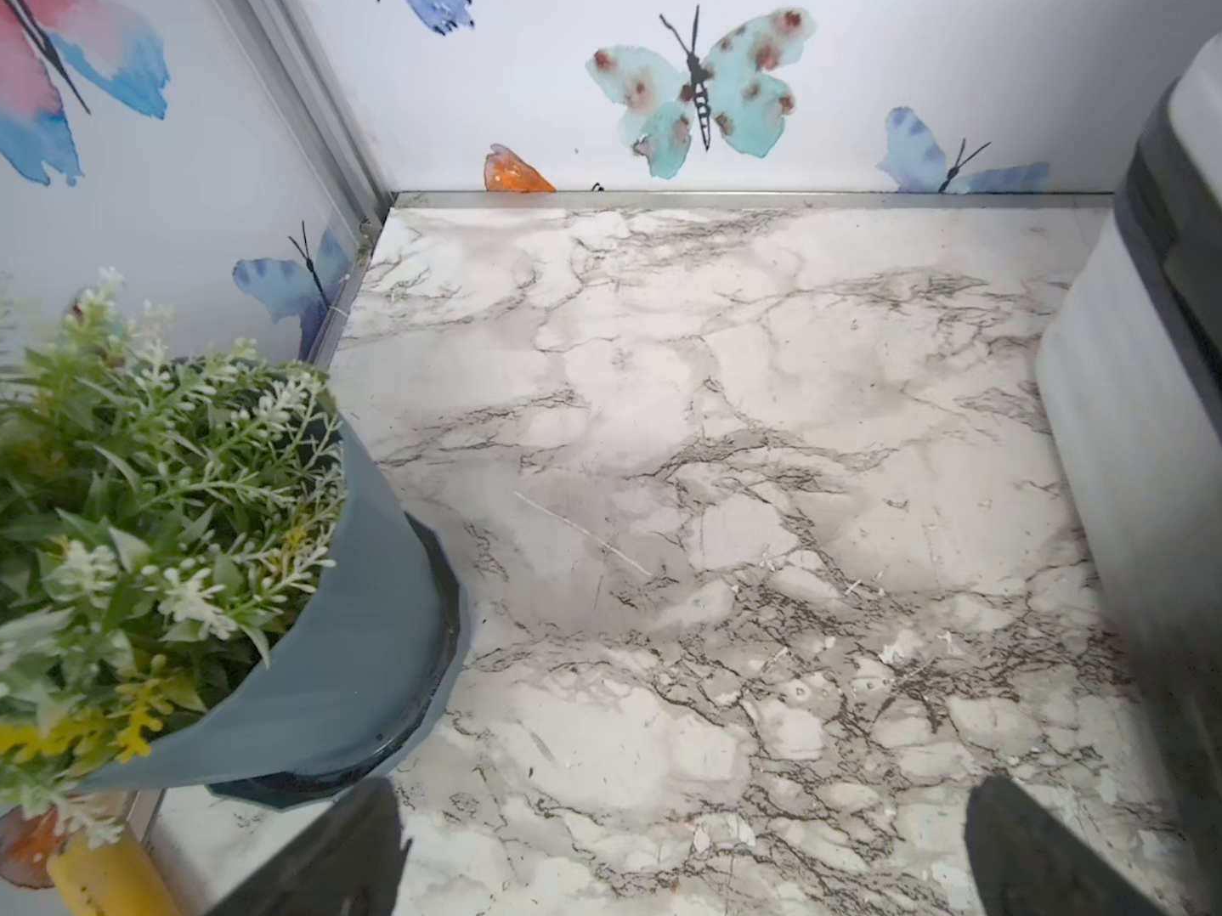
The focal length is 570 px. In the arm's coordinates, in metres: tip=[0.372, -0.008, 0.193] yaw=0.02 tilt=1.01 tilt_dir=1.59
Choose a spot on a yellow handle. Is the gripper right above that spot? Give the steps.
Yellow handle: pixel (108, 879)
Going straight down, the gripper lands at: (678, 825)
Offset right in the image ~ -0.222 m
Offset up in the image ~ -0.017 m
Image right, in the arm's axes = (cos(yaw), sin(yaw)) = (cos(0.02), sin(0.02)) = (1.000, 0.020)
Image up, in the arm's axes = (-sin(yaw), cos(yaw)) = (-0.020, 1.000)
Move = offset right * image right + offset up * image up = -0.222 * (1.000, 0.020) + (-0.017) * (-0.020, 1.000) = (-0.222, -0.021) m
New position = tip + move = (0.372, -0.008) + (-0.222, -0.021) = (0.150, -0.029) m
Length of the move = sqrt((-0.222)**2 + (-0.021)**2) = 0.223 m
Lined up (within 0.02 m)? 0.223 >= 0.02, so no
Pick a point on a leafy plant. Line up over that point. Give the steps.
Leafy plant: pixel (97, 497)
Going straight down, the gripper lands at: (678, 825)
Offset right in the image ~ -0.156 m
Offset up in the image ~ 0.070 m
Image right, in the arm's axes = (cos(yaw), sin(yaw)) = (cos(0.02), sin(0.02)) = (1.000, 0.020)
Image up, in the arm's axes = (-sin(yaw), cos(yaw)) = (-0.020, 1.000)
Move = offset right * image right + offset up * image up = -0.156 * (1.000, 0.020) + 0.070 * (-0.020, 1.000) = (-0.157, 0.067) m
New position = tip + move = (0.372, -0.008) + (-0.157, 0.067) = (0.215, 0.059) m
Length of the move = sqrt((-0.157)**2 + 0.067**2) = 0.171 m
Lined up to begin with (within 0.02 m)? 0.171 >= 0.02, so no
